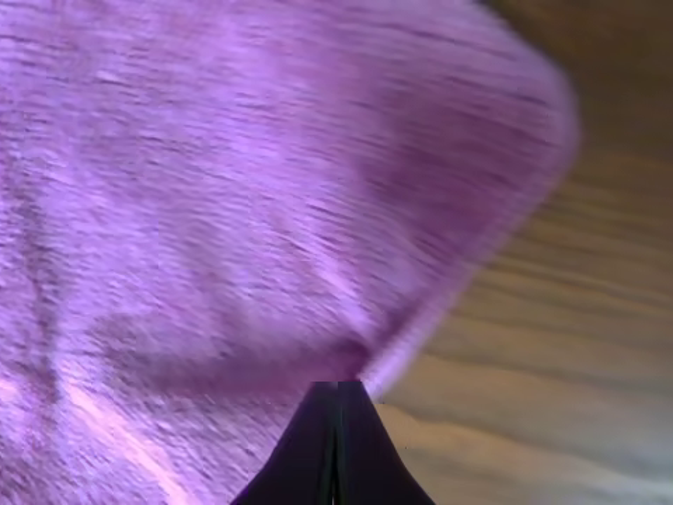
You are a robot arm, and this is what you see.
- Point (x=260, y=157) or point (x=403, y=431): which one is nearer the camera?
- Comparing how far point (x=260, y=157) and point (x=403, y=431) are from the camera, the nearer is point (x=260, y=157).
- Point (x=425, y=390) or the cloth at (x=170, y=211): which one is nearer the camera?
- Comparing how far point (x=425, y=390) and the cloth at (x=170, y=211) are from the camera, the nearer is the cloth at (x=170, y=211).
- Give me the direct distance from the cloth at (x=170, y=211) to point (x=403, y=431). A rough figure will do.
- The actual distance between the cloth at (x=170, y=211) and point (x=403, y=431) is close to 116 mm.
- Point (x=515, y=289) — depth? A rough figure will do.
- From where the picture was taken, point (x=515, y=289) is about 165 mm away.
